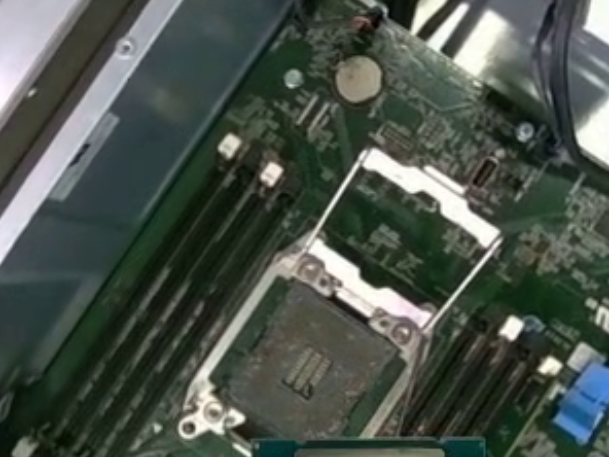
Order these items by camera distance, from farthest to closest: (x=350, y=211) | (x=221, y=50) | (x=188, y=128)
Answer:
(x=350, y=211)
(x=188, y=128)
(x=221, y=50)

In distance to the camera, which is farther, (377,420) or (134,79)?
(377,420)

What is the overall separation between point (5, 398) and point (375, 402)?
14.8cm

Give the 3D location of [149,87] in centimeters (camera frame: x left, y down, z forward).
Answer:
(4.7, -4.3, 24.8)

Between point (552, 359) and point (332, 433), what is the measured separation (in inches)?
3.68

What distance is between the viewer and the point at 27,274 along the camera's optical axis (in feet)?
0.841

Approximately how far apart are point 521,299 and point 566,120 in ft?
0.258

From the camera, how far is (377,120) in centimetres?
34.6

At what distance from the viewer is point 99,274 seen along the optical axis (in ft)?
1.115

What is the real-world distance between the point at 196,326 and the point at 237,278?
0.026 metres

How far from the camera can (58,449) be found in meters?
0.332

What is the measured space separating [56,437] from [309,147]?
0.523 feet

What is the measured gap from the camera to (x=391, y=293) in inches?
13.01

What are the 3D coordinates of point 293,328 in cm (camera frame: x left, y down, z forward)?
(0.5, 4.1, 34.0)

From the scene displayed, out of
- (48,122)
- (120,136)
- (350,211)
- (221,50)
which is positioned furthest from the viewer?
(350,211)

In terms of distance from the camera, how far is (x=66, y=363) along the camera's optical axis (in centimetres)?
34.4

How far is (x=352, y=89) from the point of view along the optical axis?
34.2 cm

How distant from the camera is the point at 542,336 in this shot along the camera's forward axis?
1.063ft

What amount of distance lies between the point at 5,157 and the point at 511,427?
0.231 meters

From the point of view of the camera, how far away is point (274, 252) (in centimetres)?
34.2

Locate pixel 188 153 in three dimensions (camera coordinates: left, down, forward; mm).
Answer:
(48, -31, 343)

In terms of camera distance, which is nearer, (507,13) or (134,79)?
(134,79)
